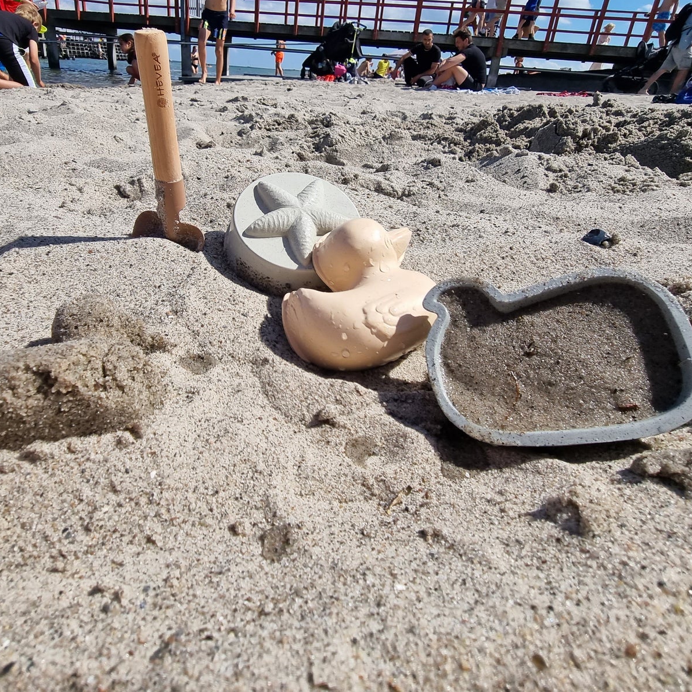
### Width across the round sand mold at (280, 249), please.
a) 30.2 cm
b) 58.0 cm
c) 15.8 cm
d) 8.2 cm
d) 8.2 cm

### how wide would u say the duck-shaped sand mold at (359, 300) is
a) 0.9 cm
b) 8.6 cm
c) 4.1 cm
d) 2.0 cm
b) 8.6 cm

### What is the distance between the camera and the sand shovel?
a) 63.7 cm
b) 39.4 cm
b) 39.4 cm

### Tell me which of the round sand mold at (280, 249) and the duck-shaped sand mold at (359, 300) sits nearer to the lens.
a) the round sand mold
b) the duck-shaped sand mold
b) the duck-shaped sand mold

